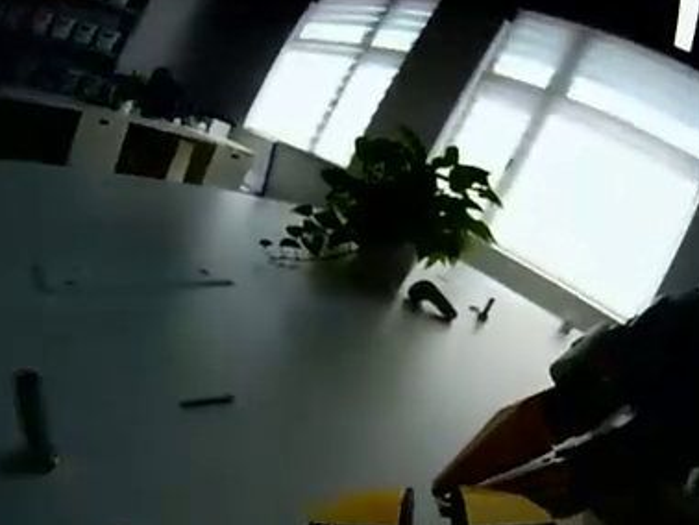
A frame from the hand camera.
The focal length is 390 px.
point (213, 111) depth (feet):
15
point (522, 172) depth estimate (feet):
8
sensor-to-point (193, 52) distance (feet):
15
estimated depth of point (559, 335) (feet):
4
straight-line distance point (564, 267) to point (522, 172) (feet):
2
